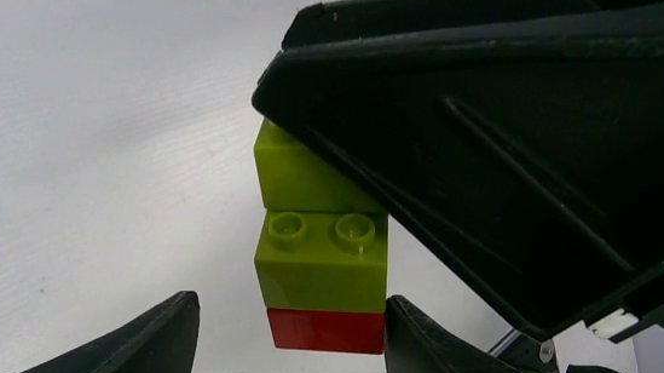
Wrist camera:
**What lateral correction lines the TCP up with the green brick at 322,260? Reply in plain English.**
It's 10 mm right.

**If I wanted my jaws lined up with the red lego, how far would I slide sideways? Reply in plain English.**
Roughly 4 mm right.

